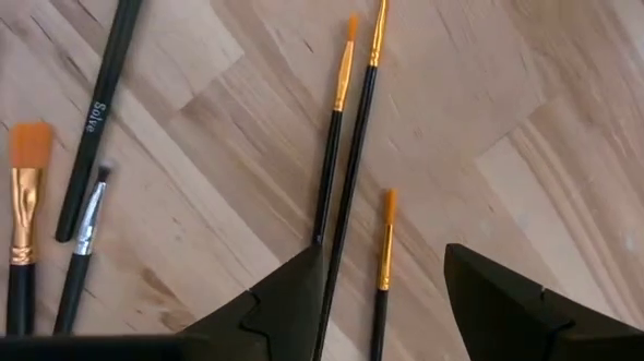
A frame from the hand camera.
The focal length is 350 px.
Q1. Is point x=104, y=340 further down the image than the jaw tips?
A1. Yes.

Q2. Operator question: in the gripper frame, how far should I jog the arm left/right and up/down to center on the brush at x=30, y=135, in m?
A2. Left: 0.139 m and up: 0.030 m.

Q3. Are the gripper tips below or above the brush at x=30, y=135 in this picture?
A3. Below.

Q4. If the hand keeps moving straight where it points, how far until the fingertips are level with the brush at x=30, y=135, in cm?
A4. Roughly 4.1 cm.

